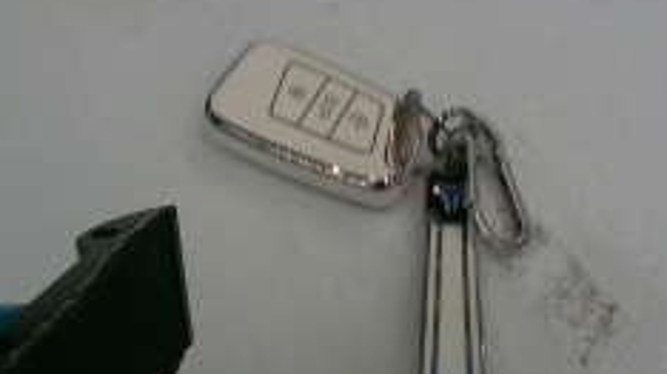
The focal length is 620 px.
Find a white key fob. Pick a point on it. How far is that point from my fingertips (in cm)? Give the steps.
Where the fingertips would meet: pixel (444, 243), depth ≈ 11.2 cm
White key fob: pixel (306, 118), depth ≈ 18.5 cm
Ahead = object depth − fingertip depth = 18.5 − 11.2 = 7.3 cm
Right of the fingertips ≈ -3.6 cm
Down from the fingertips ≈ -3.3 cm
Distance = √(ahead² + right² + down²) = √(7.3² + (-3.6)² + (-3.3)²) = 8.8 cm
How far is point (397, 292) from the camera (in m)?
0.178
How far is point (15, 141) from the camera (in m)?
0.199
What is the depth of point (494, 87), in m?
0.213
